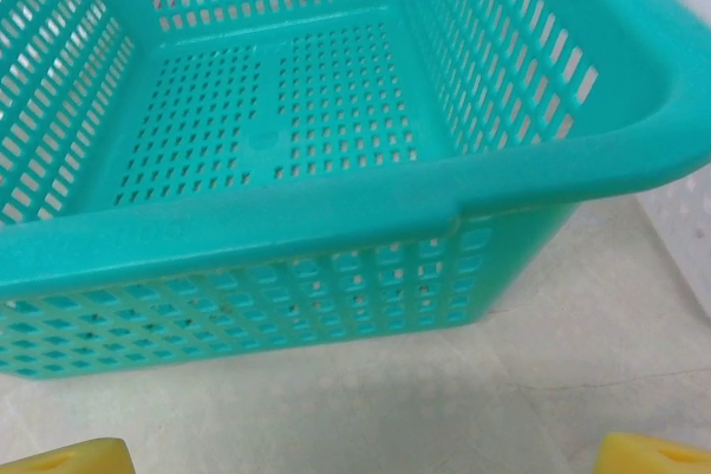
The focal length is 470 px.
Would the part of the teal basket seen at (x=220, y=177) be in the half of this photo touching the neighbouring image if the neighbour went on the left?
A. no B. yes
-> B. yes
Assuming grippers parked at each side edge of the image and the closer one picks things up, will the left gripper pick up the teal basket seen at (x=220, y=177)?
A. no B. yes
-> B. yes
